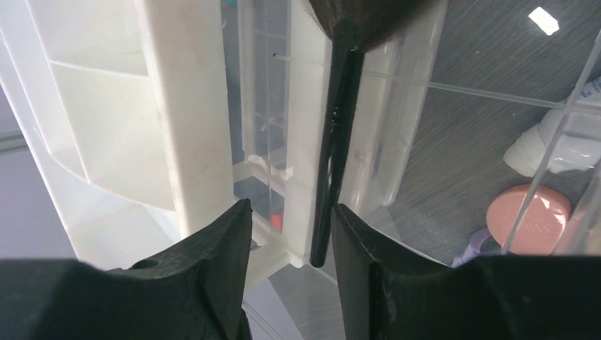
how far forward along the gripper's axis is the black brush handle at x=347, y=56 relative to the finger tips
1.7in
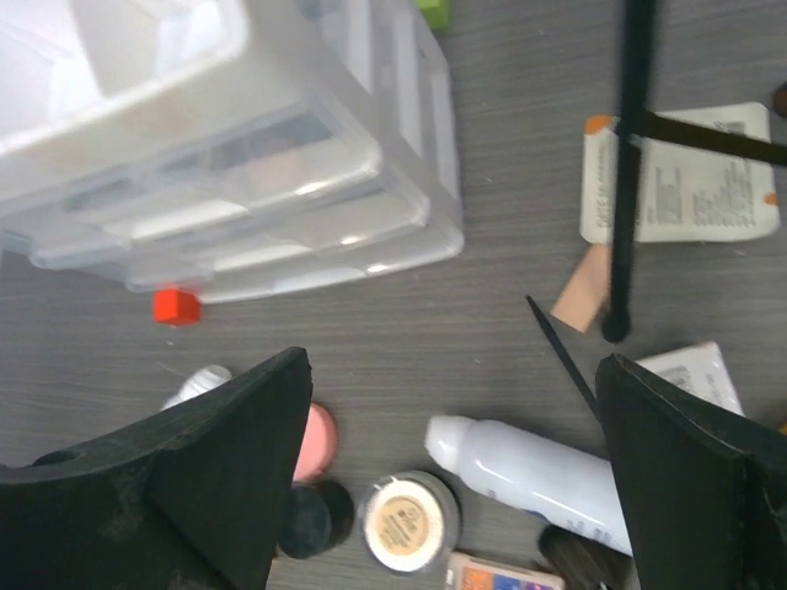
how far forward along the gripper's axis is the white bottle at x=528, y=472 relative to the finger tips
1.4in
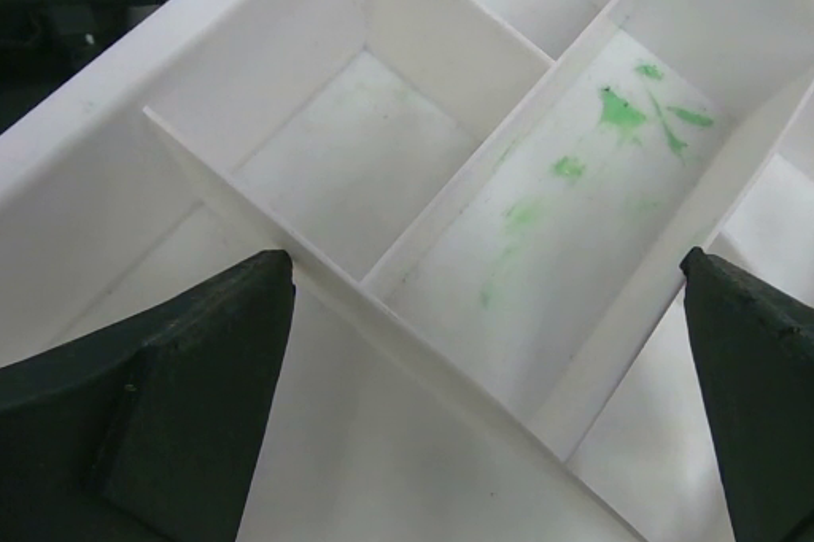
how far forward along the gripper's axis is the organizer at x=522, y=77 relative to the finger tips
1.8in
